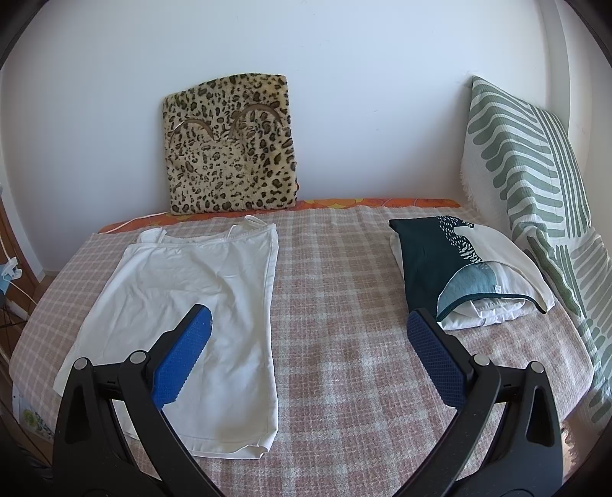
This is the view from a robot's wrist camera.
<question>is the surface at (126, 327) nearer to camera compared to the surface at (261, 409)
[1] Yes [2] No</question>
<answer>2</answer>
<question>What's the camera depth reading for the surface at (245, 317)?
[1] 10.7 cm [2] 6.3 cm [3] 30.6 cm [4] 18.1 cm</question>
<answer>3</answer>
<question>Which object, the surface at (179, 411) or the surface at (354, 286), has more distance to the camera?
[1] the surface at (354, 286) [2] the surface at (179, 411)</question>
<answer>1</answer>
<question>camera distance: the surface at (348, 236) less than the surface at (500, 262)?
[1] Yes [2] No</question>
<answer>2</answer>
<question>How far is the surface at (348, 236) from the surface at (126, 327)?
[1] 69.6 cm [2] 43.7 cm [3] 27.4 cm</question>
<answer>2</answer>
